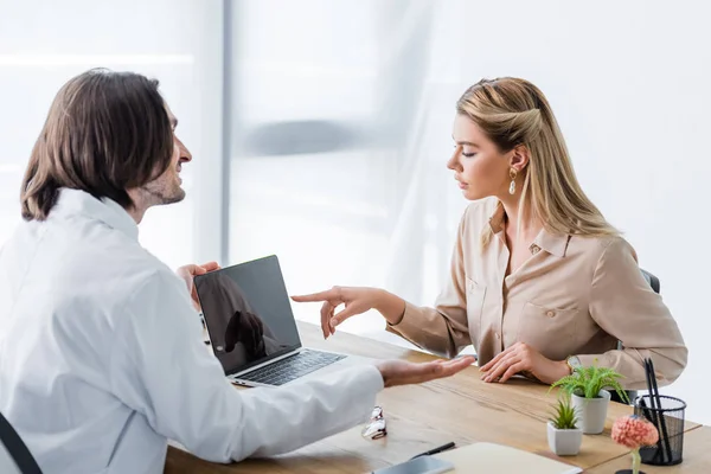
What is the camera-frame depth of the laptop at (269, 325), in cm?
367.9
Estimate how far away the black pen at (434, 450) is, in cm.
317.2
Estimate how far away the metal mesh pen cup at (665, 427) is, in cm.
311.9
